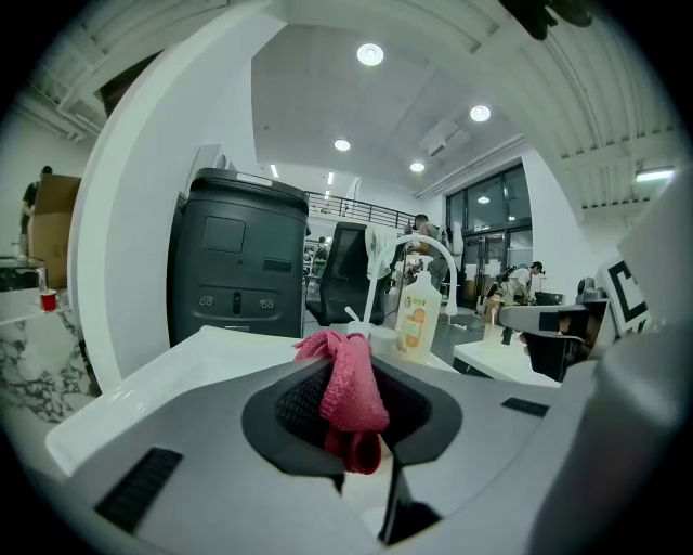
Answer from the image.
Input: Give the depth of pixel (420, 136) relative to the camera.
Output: 406.6 cm
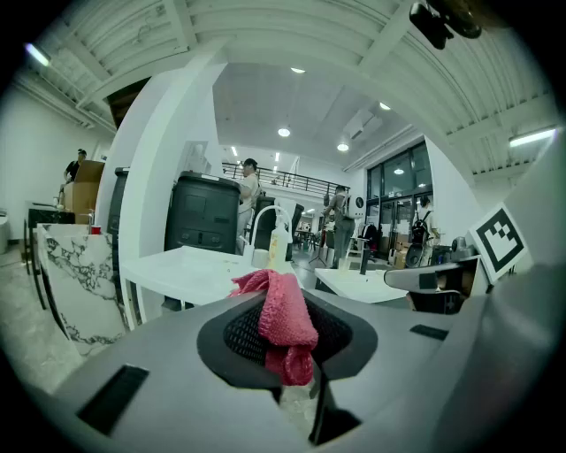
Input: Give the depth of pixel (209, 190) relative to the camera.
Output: 93.6 cm
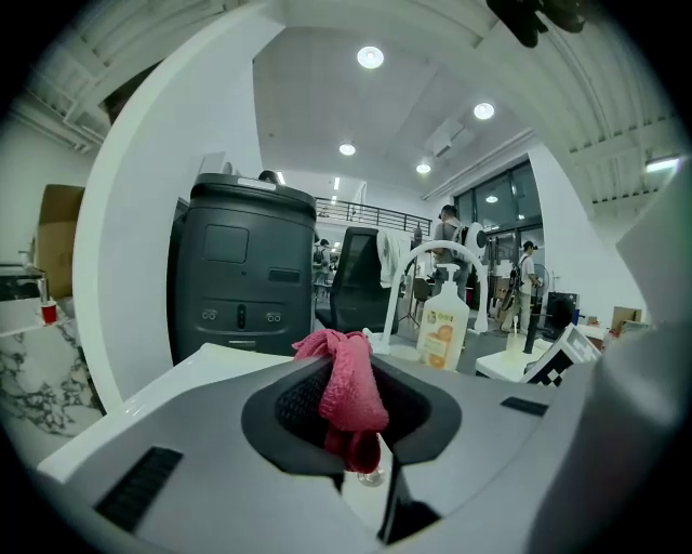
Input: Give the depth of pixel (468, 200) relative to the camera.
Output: 546.6 cm
